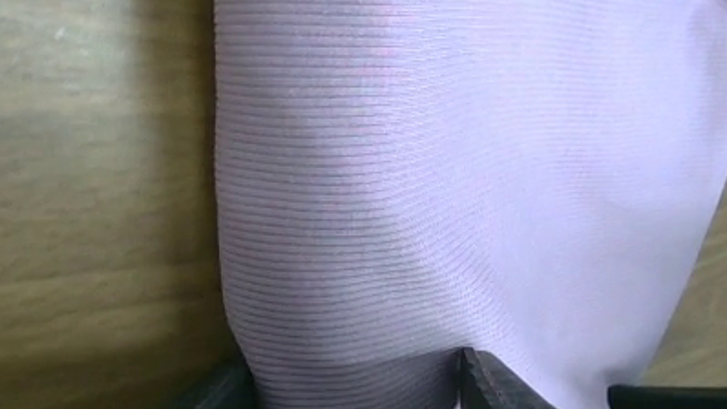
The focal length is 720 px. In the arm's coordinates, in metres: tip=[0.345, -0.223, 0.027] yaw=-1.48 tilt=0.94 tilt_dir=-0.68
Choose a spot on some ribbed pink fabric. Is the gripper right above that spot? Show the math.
Ribbed pink fabric: pixel (492, 68)
Going straight down, the gripper lands at: (356, 361)
Offset right in the image ~ 0.042 m
Offset up in the image ~ 0.059 m
Image right, in the arm's axes = (cos(yaw), sin(yaw)) = (cos(-1.48), sin(-1.48)) = (0.091, -0.996)
Image up, in the arm's axes = (-sin(yaw), cos(yaw)) = (0.996, 0.091)
Move = offset right * image right + offset up * image up = 0.042 * (0.091, -0.996) + 0.059 * (0.996, 0.091) = (0.063, -0.036) m
Target = tip + move = (0.345, -0.223) + (0.063, -0.036) = (0.408, -0.259) m
Distance to move = sqrt(0.063**2 + (-0.036)**2) = 0.073 m
Lined up (within 0.02 m)? 0.073 >= 0.02, so no
